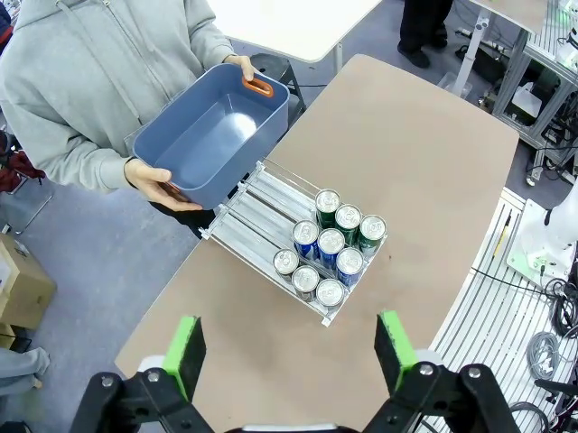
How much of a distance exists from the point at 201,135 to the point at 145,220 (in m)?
1.41

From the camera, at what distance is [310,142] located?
0.86 meters

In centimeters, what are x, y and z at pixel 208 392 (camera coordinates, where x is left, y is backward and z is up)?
(18.8, -65.7, -40.0)

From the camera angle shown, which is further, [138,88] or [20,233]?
[20,233]

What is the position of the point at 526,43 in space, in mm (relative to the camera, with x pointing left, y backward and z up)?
(-1188, -1139, 878)

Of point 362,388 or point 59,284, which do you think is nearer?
point 362,388

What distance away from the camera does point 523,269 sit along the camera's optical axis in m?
0.77

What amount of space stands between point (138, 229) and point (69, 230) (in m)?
0.61

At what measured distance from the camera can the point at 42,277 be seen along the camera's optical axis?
5.486 ft

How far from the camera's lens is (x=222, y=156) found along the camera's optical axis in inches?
25.19

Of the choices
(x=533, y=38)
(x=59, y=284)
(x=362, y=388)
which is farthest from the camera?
(x=59, y=284)

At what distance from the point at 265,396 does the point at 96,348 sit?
1.49m

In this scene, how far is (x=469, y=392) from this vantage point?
8.2 centimetres

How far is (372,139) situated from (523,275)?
60.4 centimetres

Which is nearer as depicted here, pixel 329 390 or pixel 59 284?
pixel 329 390

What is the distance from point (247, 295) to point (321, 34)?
0.93 metres

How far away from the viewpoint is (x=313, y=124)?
0.88 m

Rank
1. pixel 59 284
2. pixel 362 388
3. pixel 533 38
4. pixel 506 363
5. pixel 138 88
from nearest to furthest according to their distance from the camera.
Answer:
pixel 138 88 < pixel 362 388 < pixel 506 363 < pixel 533 38 < pixel 59 284

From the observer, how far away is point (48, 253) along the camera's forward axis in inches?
73.65

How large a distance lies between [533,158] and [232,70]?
2.01 m

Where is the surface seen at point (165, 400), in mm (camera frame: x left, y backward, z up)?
(38, -84, -56)

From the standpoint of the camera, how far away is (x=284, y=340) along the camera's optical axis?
686 millimetres

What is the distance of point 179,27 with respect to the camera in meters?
0.57
